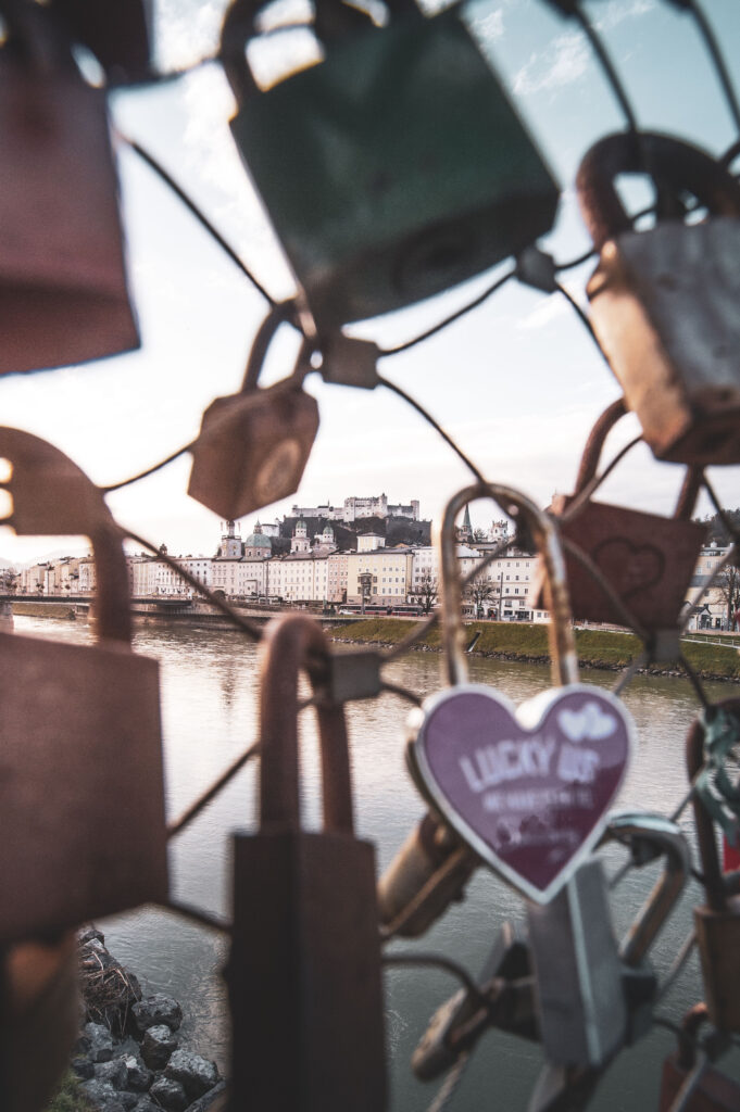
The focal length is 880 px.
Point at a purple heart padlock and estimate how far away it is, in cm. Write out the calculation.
Location: (525, 775)
Edges: (412, 715), (605, 820)
Span in pixels = √((605 − 412)² + (820 − 715)²) = 220 px
True span ≈ 4.4 cm
Depth = focal length × true span / span in pixels = 880 × 4.4 / 220 = 17.6 cm
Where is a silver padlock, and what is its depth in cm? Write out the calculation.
Location: (579, 972)
Edges: (576, 870), (584, 1063)
Span in pixels = √((584 − 576)² + (1063 − 870)²) = 193 px
True span ≈ 4.0 cm
Depth = focal length × true span / span in pixels = 880 × 4.0 / 193 = 18.2 cm
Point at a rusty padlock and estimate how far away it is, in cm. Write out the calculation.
Location: (626, 550)
Edges: (597, 420), (652, 632)
Span in pixels = √((652 − 597)² + (632 − 420)²) = 219 px
True span ≈ 6.3 cm
Depth = focal length × true span / span in pixels = 880 × 6.3 / 219 = 25.3 cm
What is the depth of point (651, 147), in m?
0.21
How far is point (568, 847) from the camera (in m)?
0.18
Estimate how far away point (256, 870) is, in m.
0.15
